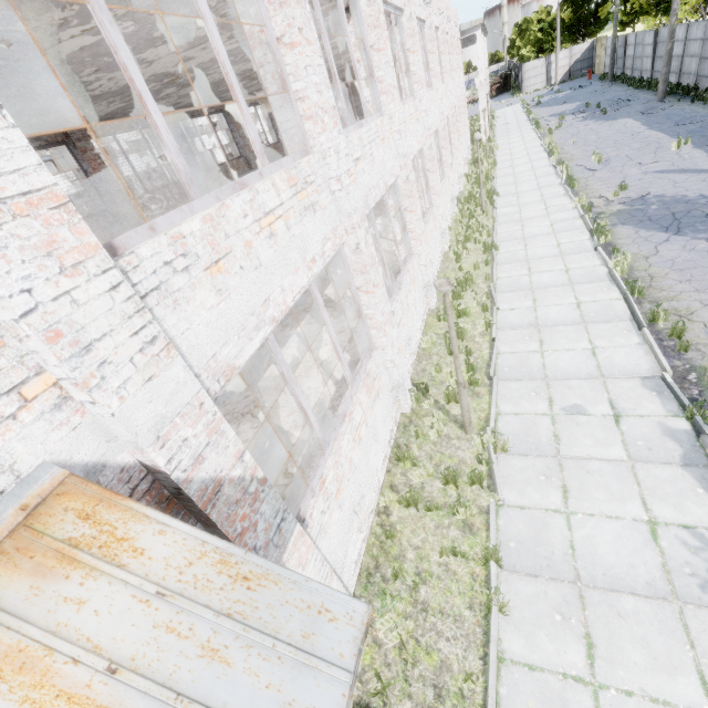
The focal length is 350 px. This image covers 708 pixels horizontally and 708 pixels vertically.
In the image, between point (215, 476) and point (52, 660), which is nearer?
point (52, 660)

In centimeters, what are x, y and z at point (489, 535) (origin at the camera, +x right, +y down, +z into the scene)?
(207, 278, 541)

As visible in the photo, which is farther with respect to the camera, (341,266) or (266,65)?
(341,266)

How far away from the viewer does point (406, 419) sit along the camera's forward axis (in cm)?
781

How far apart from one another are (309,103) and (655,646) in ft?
25.6

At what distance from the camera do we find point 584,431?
6305mm

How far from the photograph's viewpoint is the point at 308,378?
8.05m

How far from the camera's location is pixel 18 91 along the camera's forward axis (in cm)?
695

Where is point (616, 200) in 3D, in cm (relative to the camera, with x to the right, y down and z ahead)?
(1015, -592, 1367)

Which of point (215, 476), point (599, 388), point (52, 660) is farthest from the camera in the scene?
point (599, 388)

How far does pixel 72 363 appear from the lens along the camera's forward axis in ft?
6.30

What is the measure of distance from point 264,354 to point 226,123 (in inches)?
605

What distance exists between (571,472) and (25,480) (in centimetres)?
673

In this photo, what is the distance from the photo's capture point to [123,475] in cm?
233

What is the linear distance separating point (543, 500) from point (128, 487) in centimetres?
572

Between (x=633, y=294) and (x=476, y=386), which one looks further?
(x=633, y=294)

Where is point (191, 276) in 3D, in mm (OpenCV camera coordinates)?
(-1337, -643, 2920)

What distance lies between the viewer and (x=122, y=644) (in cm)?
151

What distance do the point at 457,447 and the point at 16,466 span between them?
6.38m

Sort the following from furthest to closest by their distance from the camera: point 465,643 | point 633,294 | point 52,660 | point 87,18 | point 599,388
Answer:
point 633,294 → point 599,388 → point 87,18 → point 465,643 → point 52,660

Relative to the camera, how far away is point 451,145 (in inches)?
781

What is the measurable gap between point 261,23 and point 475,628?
26.6ft

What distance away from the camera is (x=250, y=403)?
795cm
